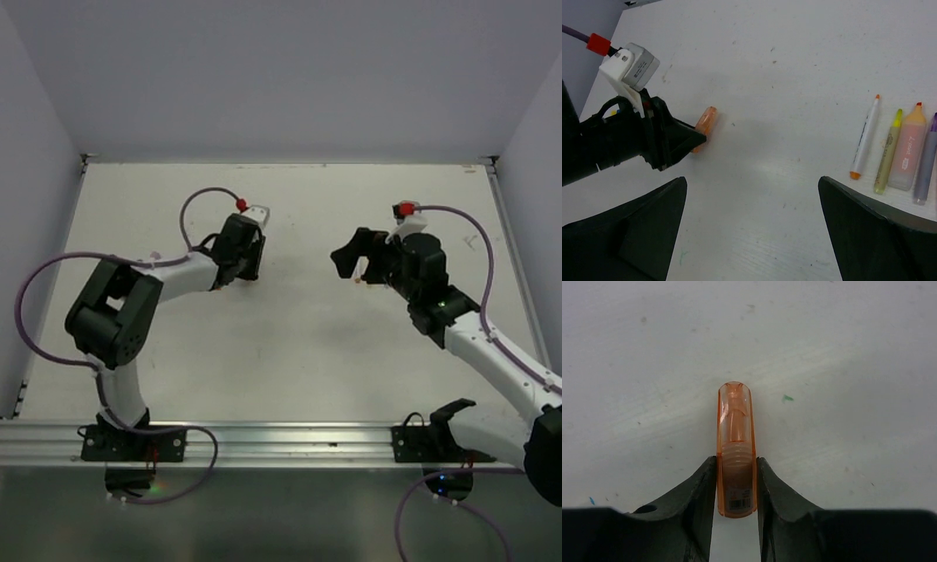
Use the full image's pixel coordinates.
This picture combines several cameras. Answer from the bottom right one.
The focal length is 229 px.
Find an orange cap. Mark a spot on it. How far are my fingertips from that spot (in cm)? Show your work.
Where the fingertips would meet: pixel (740, 460), depth ~ 14.8 cm
Orange cap: pixel (735, 416), depth ~ 13.7 cm
Ahead = object depth - fingertip depth = 13.7 - 14.8 = -1.1 cm
Right of the fingertips ~ -0.2 cm
Down from the fingertips ~ -2.9 cm
Straight-line distance = sqrt(ahead**2 + right**2 + down**2) = sqrt((-1.1)**2 + (-0.2)**2 + (-2.9)**2) = 3.1 cm
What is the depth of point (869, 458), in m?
0.170
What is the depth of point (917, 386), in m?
0.167
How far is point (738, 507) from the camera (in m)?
0.136
